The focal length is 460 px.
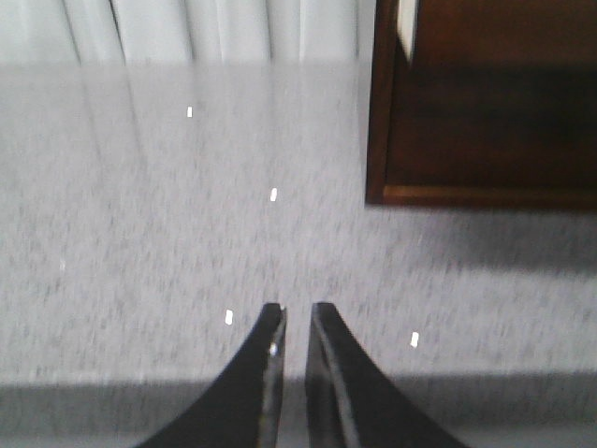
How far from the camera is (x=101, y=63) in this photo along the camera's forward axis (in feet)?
2.381

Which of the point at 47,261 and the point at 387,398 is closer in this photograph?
the point at 387,398

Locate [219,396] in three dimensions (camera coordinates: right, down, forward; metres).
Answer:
(-0.012, 0.027, 0.074)

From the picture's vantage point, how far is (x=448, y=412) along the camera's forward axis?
0.200 m

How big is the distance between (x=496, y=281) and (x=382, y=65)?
126 mm

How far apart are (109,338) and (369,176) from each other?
0.169m

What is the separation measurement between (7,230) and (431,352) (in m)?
0.263

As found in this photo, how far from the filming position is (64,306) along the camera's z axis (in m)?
0.231

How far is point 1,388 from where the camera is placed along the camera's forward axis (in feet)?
0.626

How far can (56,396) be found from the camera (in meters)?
0.192

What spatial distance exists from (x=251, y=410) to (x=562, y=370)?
168 mm

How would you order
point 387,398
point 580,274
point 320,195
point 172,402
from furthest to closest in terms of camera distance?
point 320,195 → point 580,274 → point 172,402 → point 387,398

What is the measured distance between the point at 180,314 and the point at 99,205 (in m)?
0.136

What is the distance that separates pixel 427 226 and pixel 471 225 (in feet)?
0.086

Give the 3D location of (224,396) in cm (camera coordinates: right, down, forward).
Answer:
(-1.2, 2.7, 7.4)

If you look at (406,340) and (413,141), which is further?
(413,141)

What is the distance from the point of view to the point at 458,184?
0.279m

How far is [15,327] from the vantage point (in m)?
0.219

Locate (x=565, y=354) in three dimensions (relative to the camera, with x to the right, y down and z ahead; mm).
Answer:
(111, 54, 196)

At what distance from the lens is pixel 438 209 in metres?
0.296

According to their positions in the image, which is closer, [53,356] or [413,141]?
[53,356]

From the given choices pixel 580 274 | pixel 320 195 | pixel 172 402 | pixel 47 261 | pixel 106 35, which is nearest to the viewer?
pixel 172 402

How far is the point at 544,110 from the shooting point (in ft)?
0.820
